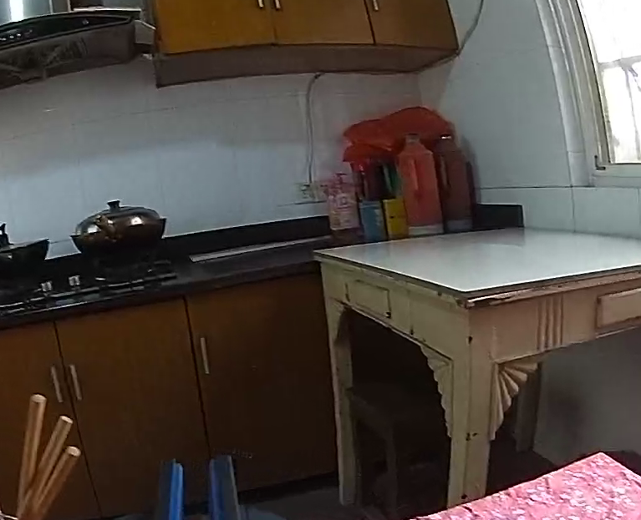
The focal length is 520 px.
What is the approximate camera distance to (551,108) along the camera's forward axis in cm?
144.7

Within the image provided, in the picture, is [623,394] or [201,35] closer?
[623,394]

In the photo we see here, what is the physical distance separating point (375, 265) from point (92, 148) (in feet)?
4.073

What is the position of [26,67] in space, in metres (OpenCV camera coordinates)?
(-0.943, -0.709, 1.465)

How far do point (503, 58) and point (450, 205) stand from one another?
57.3 cm

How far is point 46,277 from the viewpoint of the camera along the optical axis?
1477 mm

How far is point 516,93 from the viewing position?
5.218ft

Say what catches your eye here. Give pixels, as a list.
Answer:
- cream side table (516, 270)

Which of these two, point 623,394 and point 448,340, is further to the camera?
point 623,394

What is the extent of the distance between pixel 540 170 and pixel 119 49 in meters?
1.453

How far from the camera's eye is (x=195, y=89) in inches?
72.96

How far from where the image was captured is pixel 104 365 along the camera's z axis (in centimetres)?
128.8

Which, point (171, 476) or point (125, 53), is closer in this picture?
point (171, 476)

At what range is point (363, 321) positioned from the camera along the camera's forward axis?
56.54 inches

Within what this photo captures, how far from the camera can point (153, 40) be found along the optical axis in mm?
1558

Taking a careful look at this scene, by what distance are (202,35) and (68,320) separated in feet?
3.180

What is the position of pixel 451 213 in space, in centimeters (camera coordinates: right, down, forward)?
(48.1, -17.9, 183.4)

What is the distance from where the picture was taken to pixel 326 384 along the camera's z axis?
1508 millimetres
